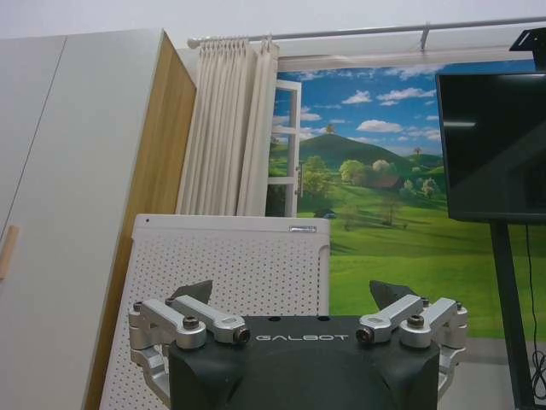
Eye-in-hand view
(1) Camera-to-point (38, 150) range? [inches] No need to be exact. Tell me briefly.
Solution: The distance from the camera to point (38, 150) is 45 inches.
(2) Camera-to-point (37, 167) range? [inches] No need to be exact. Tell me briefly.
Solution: The distance from the camera to point (37, 167) is 44 inches.
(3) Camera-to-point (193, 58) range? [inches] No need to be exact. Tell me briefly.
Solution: The distance from the camera to point (193, 58) is 69 inches.
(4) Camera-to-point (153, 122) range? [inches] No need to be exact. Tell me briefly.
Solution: The distance from the camera to point (153, 122) is 47 inches.
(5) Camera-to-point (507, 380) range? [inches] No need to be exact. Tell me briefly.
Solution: The distance from the camera to point (507, 380) is 46 inches.
